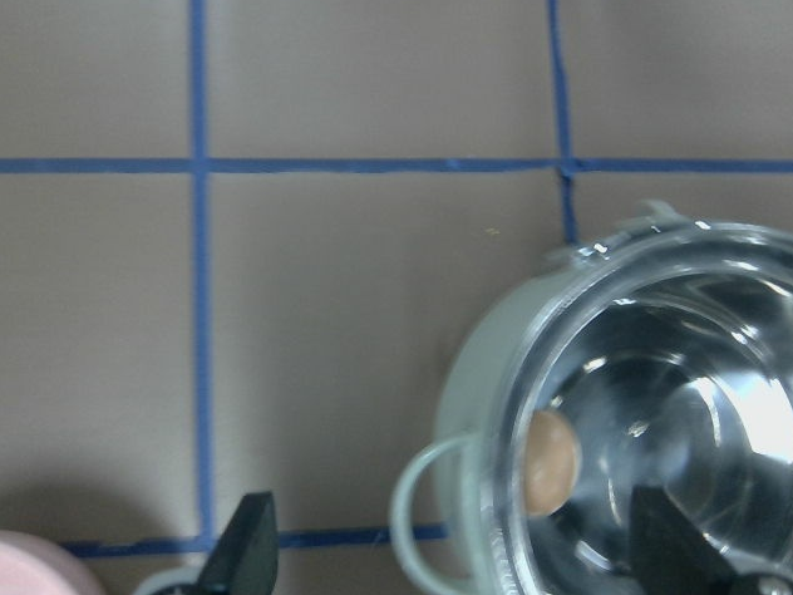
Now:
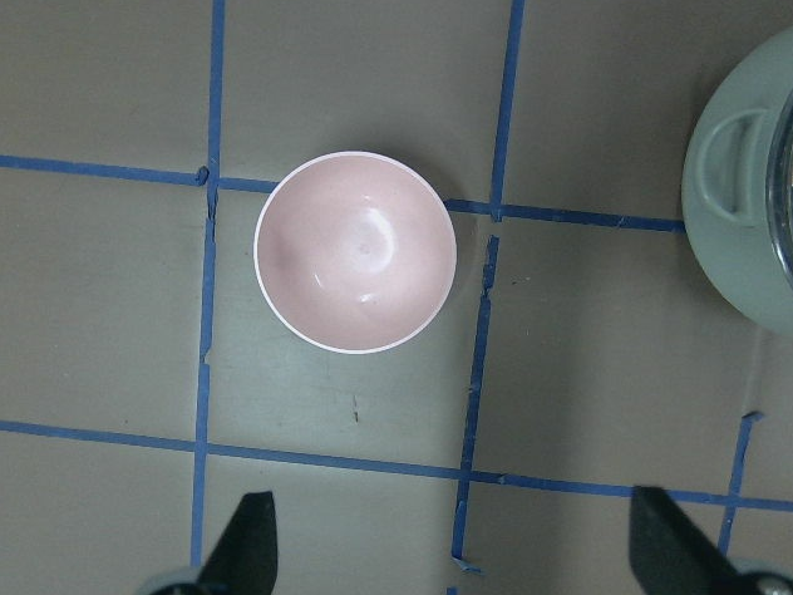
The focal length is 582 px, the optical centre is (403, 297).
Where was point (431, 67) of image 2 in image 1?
[102, 369]
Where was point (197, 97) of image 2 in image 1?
out of view
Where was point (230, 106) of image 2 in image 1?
out of view
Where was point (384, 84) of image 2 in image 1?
[41, 399]
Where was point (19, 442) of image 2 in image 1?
out of view
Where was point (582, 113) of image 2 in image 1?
[308, 402]
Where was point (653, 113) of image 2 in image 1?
[396, 391]
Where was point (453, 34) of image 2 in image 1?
[129, 326]
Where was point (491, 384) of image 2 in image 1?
out of view
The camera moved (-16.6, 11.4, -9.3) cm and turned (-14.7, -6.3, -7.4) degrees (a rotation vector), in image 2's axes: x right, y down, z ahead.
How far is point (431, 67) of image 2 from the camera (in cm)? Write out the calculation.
Match in image 1: (102, 369)
Lens distortion: small
With the camera's turn undone = (102, 369) rotated by (14.7, 6.3, 7.4) degrees = (180, 185)
Disparity in x = 180 - 431 = -251 px
Pixels from centre = 180 - 403 = -223 px
Depth = (focal length * move right - pixels from centre * move ahead) / disparity = (582 * (-16.6) - (-223) * (-9.3)) / (-251) = (-9661.2 - 2073.9) / (-251) = -11735.1 / (-251) = 46.8 cm
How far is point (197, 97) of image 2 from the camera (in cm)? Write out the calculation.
Match in image 1: out of view, so can't triangulate
Depth ≈ 47.7 cm
